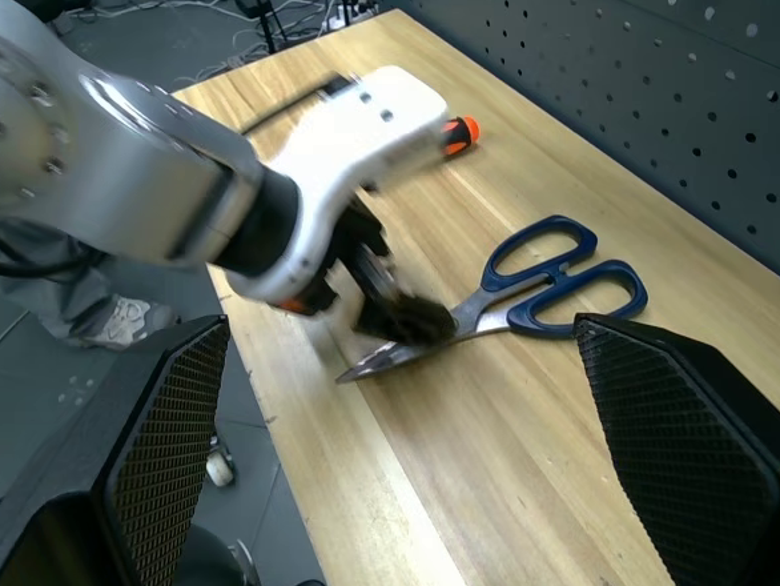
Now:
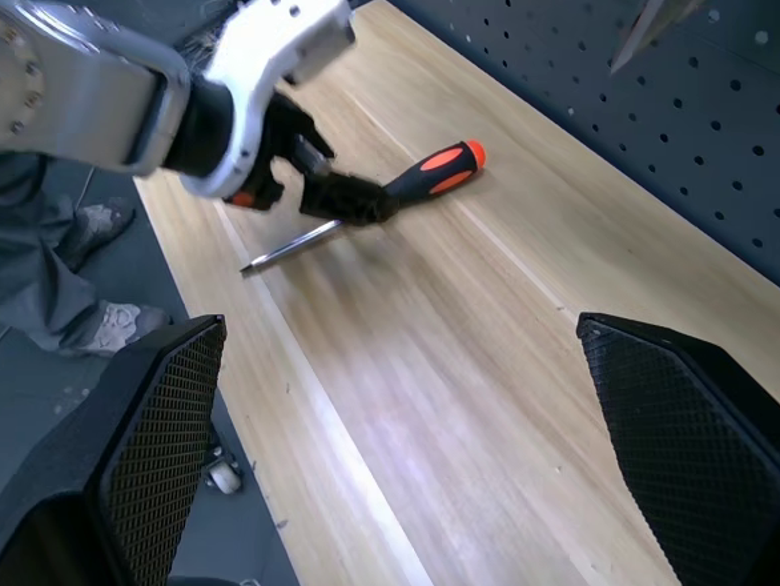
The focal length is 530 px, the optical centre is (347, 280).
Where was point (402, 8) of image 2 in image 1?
[416, 17]
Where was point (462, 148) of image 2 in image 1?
[458, 122]
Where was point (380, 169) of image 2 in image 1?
hidden
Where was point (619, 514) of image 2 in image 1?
[574, 416]
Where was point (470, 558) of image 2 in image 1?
[439, 447]
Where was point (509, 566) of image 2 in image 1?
[472, 454]
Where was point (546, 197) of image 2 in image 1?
[530, 168]
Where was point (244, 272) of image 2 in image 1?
hidden
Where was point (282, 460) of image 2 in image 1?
[278, 366]
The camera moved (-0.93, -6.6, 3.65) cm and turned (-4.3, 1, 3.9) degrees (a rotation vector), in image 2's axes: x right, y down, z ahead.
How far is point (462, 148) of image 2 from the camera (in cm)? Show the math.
In image 1: (458, 122)
Lens distortion: small
Corrected for the turn = (458, 122) rotated by (4.3, -1, -3.9) degrees = (439, 71)
Disparity in y = 71 - 148 = -77 px
Pixels from centre = 71 - 280 = -209 px
Depth = (focal length * move down - pixels from centre * move ahead) / disparity = (530 * (-6.6) - (-209) * 3.65) / (-77) = (-3498 - (-762.85)) / (-77) = -2735.15 / (-77) = 35.5 cm
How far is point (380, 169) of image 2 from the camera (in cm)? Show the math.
In image 1: hidden, so can't triangulate
Estimated depth ≈ 39.1 cm
